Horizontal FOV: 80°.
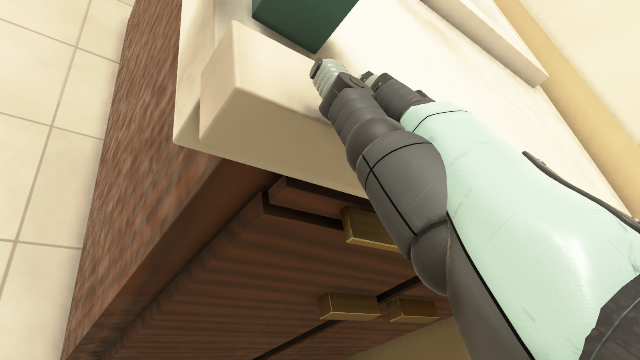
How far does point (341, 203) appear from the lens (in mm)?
364

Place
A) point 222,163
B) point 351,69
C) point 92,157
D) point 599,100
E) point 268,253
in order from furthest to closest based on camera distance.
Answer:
point 92,157, point 599,100, point 268,253, point 222,163, point 351,69

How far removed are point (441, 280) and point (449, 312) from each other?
78.0 centimetres

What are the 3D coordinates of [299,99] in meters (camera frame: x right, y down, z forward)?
(-0.010, -0.039, 0.185)

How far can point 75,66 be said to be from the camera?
1.208 meters

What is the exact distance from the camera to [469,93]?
459 millimetres

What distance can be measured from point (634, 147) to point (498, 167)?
2.620ft

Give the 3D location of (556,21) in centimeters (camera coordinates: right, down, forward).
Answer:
(53.6, -35.9, 87.2)

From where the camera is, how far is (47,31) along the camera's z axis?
47.86 inches

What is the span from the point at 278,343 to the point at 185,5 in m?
0.667

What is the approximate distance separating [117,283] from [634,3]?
1.045 metres

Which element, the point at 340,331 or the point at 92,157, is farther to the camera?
the point at 92,157

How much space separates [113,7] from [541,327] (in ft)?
5.740

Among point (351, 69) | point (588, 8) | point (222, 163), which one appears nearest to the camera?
point (351, 69)

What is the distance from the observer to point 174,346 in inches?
26.19

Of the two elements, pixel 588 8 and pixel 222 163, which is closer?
pixel 222 163

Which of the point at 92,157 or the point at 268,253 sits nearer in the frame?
the point at 268,253

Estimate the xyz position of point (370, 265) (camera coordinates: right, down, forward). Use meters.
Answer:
(0.065, 0.111, 0.498)

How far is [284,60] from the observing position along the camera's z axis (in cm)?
19.6

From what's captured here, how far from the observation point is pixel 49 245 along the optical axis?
0.896m

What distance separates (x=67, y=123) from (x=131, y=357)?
28.85 inches

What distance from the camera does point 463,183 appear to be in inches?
3.75

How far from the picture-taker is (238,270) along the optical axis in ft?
1.450
